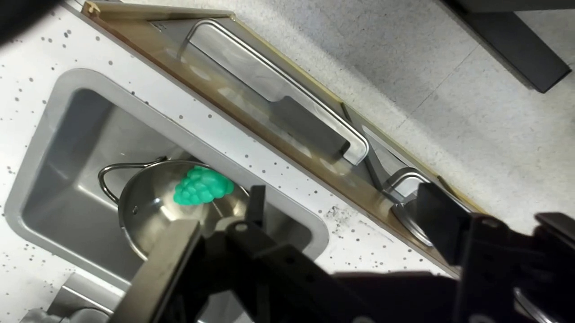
Comparing point (174,242) and point (81,244), the more distant object is point (81,244).
Comparing the grey sink seen at (54,211) and point (516,249), the more distant object is the grey sink seen at (54,211).
Comparing the green grapes seen at (202,185) and point (310,100), the more distant object is point (310,100).
Comparing point (391,189) and the shiny silver pot seen at (150,211), the more distant object is point (391,189).
Comparing point (537,107) and point (33,33), the more distant object is point (537,107).
The 3D distance between the shiny silver pot seen at (150,211) and the green grapes seen at (202,185) comes to 6.3 cm.
